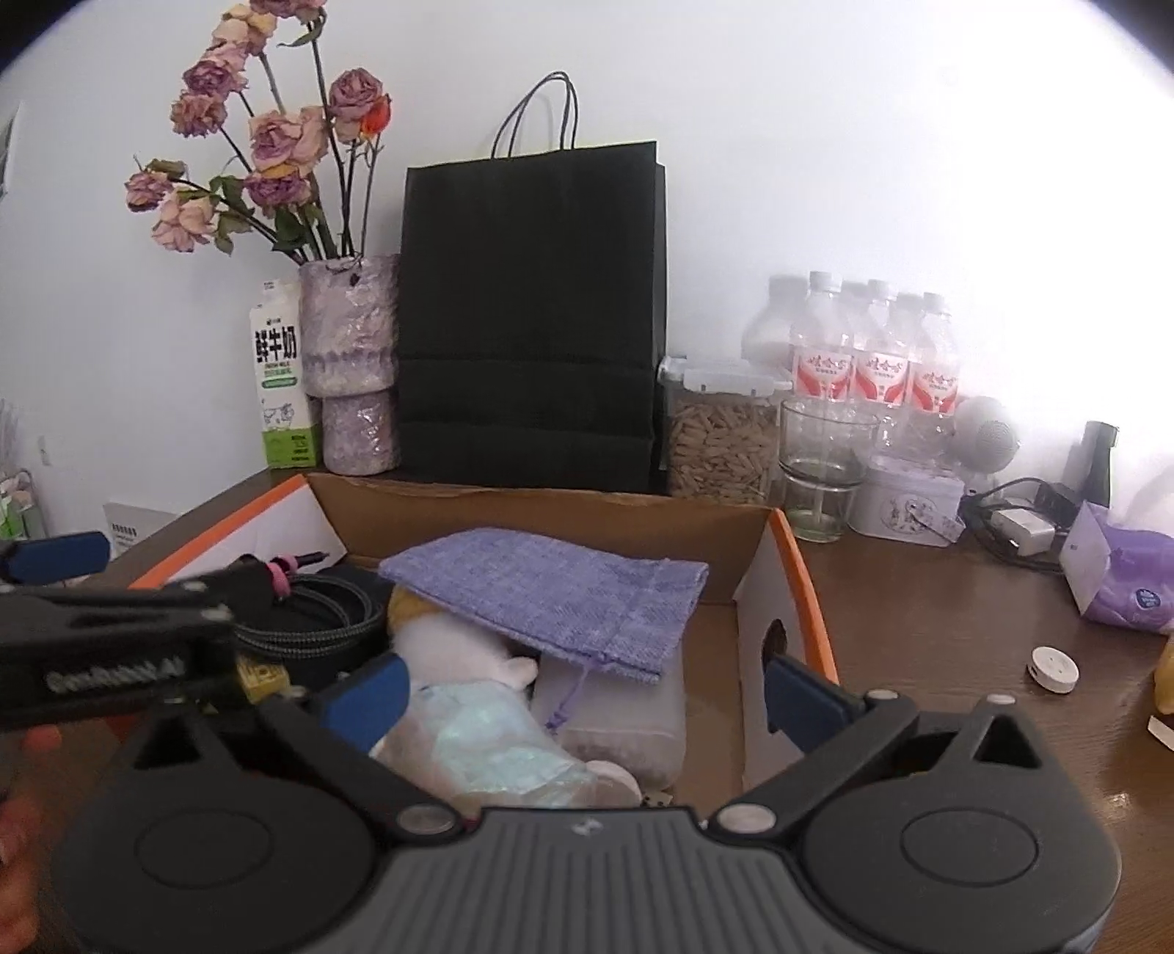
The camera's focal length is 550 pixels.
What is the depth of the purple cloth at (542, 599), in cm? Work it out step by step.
Physical size ≈ 14.3 cm
Opposite edges: (379, 572), (685, 624)
Size in pixels = sqrt((685 - 379)^2 + (624 - 572)^2) = 310 px
Depth = focal length * physical size / size in pixels = 550 * 14.3 / 310 = 25.4 cm
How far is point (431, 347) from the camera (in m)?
0.492
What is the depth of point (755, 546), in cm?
32.3
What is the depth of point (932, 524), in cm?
41.9
